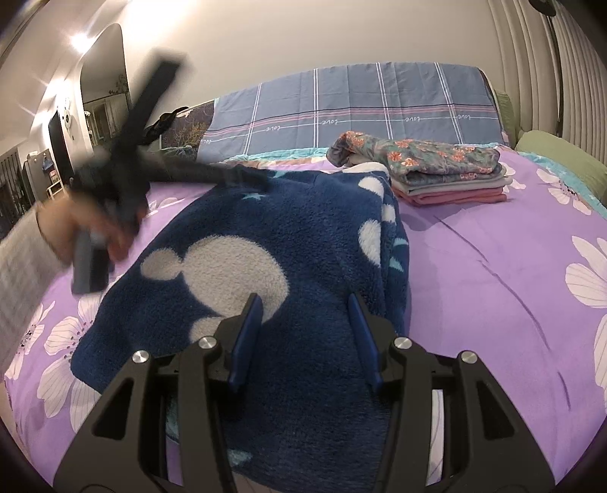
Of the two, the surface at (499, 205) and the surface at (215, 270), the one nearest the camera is the surface at (215, 270).
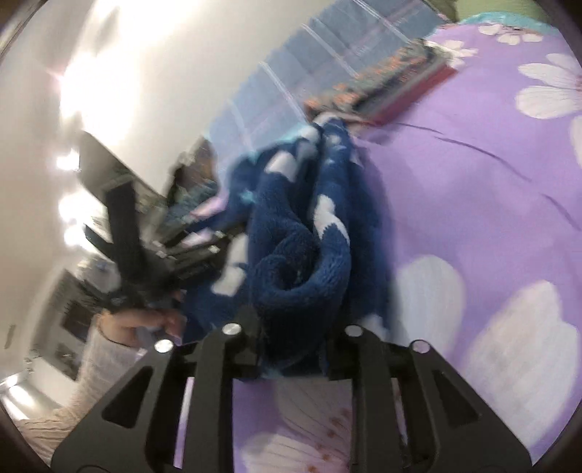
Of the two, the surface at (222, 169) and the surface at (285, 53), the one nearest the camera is the surface at (285, 53).
